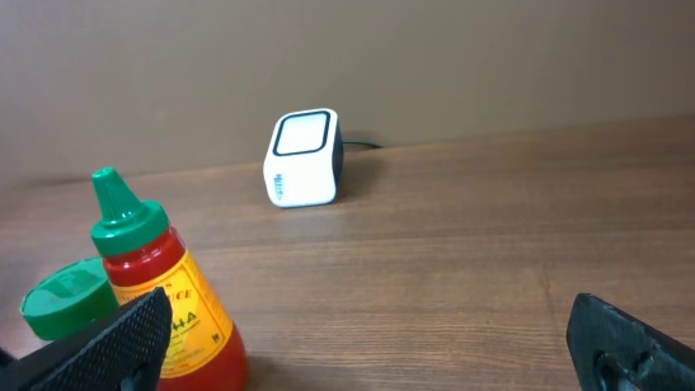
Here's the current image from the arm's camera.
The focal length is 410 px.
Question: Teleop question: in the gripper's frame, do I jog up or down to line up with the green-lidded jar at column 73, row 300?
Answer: Down.

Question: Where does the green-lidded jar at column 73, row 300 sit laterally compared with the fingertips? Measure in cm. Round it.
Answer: Left by 21 cm.

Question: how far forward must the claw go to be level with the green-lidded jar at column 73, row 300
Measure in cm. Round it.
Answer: 15 cm.

